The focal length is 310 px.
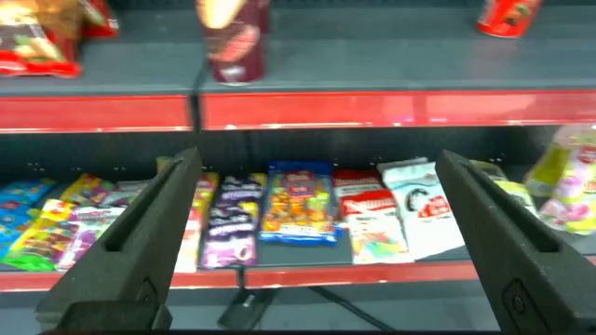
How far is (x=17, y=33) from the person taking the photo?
36.0 cm

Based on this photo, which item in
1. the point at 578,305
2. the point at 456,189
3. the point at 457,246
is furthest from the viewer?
the point at 457,246

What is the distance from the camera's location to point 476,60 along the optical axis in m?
0.395

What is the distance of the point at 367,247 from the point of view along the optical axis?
2.137ft

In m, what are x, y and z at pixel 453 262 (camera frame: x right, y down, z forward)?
(0.331, 0.193, 0.648)

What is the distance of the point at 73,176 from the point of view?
0.811 m

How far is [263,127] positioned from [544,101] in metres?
0.323

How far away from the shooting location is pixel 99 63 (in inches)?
15.44

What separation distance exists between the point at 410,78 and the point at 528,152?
0.695 meters

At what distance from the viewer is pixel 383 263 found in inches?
25.21

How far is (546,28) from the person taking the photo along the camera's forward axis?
48.5 cm

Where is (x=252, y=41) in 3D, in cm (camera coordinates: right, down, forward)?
(-4.8, -13.8, 31.9)

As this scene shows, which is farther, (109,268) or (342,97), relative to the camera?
(342,97)

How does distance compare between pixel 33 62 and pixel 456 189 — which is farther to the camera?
pixel 33 62

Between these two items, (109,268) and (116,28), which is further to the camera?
(116,28)

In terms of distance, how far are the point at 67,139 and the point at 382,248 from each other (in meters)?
0.807

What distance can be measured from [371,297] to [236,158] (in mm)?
623

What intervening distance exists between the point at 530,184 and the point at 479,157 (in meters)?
0.134

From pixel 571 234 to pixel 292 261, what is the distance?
644 millimetres

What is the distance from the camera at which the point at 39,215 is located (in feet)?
2.419

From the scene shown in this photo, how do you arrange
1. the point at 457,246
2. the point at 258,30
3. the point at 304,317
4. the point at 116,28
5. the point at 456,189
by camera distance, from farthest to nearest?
the point at 304,317
the point at 457,246
the point at 116,28
the point at 258,30
the point at 456,189

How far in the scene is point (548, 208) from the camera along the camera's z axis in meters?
0.697

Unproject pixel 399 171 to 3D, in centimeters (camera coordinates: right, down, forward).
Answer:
(24.8, -0.3, 74.2)
